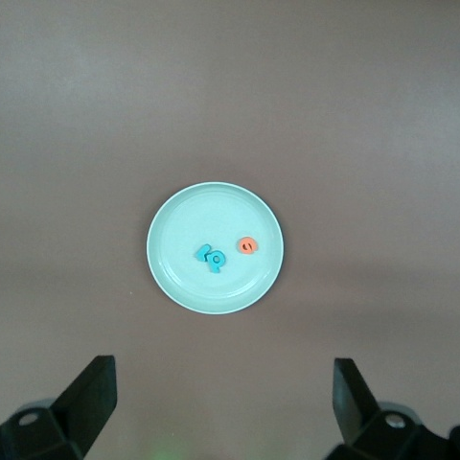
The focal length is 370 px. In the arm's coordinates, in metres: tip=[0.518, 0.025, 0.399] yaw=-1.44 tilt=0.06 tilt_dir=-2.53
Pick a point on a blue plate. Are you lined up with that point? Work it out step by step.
Blue plate: pixel (213, 278)
Going straight down, the gripper lands at: (234, 226)
Gap right in the image ≈ -0.035 m
Gap up in the image ≈ -0.079 m
Image right, in the arm's axes = (cos(yaw), sin(yaw)) = (cos(-1.44), sin(-1.44)) = (0.130, -0.991)
Image up, in the arm's axes = (-sin(yaw), cos(yaw)) = (0.991, 0.130)
Move = gap right · image right + gap up · image up = -0.035 · (0.130, -0.991) + (-0.079) · (0.991, 0.130) = (-0.083, 0.024) m
New position = tip + move = (0.518, 0.025) + (-0.083, 0.024) = (0.435, 0.049) m
Distance to move = √((-0.083)² + 0.024²) = 0.086 m
Lined up (within 0.02 m)? 0.086 ≥ 0.02, so no
